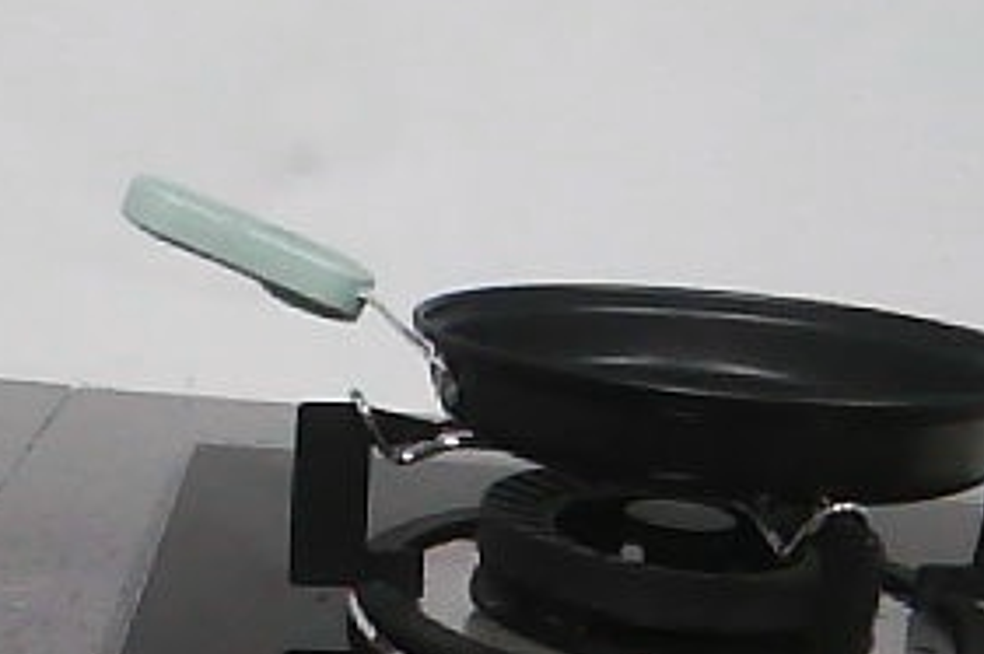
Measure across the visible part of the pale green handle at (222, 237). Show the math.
Actual size: about 6.2 cm
Opposite edges: (127, 195), (374, 305)
Size in the image = sqrt((374 - 127)^2 + (305 - 195)^2) = 270 px
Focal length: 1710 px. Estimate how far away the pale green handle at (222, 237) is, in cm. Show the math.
Distance from the camera = focal length * actual size / size in the image = 1710 * 6.2 / 270 = 39.3 cm
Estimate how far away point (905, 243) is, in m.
0.726
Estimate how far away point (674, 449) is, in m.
0.382
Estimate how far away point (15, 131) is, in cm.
71.0
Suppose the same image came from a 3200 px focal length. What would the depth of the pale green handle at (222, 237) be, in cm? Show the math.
Distance from the camera = focal length * actual size / size in the image = 3200 * 6.2 / 270 = 73.5 cm
